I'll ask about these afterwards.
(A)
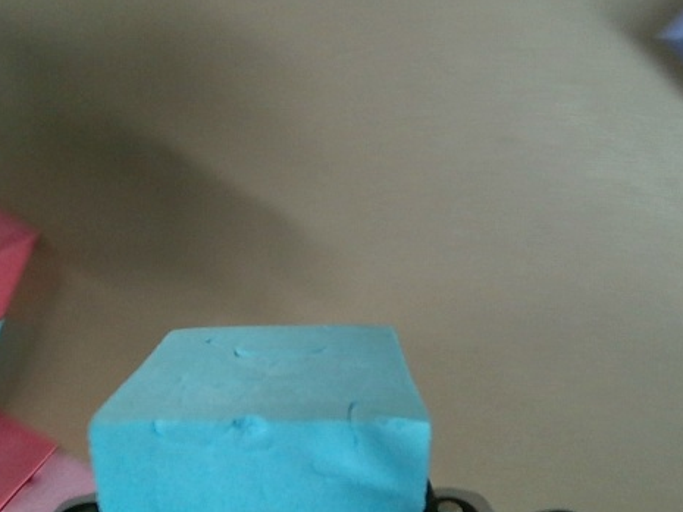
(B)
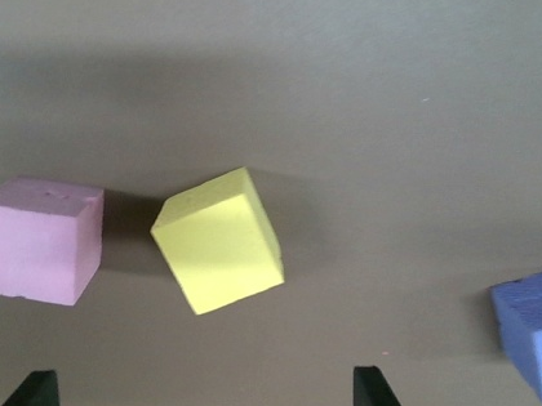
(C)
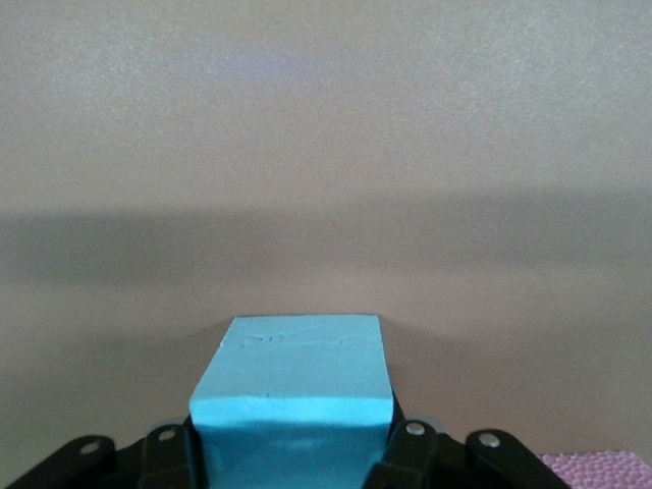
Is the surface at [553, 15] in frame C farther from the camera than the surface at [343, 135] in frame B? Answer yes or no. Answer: no
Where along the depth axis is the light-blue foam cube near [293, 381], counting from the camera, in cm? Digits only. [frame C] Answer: 11.7
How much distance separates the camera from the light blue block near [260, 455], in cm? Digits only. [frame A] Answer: 9.9
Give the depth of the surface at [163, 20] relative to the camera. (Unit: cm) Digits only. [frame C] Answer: 14.5
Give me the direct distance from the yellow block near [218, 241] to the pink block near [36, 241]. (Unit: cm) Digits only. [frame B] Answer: 10.7
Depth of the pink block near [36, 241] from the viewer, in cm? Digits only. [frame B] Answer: 28.6
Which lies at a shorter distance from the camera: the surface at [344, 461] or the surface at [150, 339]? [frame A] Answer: surface at [344, 461]
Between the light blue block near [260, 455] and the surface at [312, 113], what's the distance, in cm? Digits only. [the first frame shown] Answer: 20.3
